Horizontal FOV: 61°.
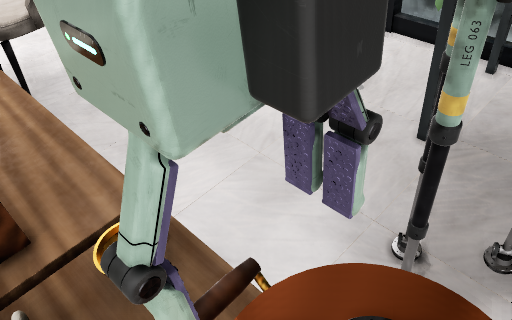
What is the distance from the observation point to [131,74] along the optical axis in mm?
92

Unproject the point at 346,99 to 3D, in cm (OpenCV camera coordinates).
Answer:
(3.4, -2.3, 16.5)

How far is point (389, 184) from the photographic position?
5.538 ft

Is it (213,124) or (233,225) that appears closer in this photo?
(213,124)

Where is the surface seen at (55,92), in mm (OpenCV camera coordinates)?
(-1128, -380, 2443)

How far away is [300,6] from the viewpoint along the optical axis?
83 mm

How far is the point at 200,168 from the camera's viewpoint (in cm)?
186.4

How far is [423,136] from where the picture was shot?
6.008 feet

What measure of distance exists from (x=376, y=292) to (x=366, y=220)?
1344 millimetres

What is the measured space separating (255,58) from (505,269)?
145.3 centimetres

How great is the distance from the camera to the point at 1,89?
105.4cm

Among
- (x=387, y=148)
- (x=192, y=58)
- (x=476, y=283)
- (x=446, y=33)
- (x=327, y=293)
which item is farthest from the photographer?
(x=387, y=148)

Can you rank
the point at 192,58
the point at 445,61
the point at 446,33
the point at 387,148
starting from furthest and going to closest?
the point at 387,148 > the point at 446,33 > the point at 445,61 > the point at 192,58

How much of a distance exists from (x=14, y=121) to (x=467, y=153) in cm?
161.3

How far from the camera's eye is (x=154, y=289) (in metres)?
0.147

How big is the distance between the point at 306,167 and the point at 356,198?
0.097 ft

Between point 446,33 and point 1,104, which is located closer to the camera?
point 1,104

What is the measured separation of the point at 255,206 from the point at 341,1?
63.03 inches

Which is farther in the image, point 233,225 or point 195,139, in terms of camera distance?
point 233,225

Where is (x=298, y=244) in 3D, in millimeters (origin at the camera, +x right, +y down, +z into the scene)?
(150, 297, 1527)

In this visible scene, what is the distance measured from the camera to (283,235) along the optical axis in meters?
1.562

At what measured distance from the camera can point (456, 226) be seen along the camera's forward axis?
1.515 metres

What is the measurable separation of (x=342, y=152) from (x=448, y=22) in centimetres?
150.0
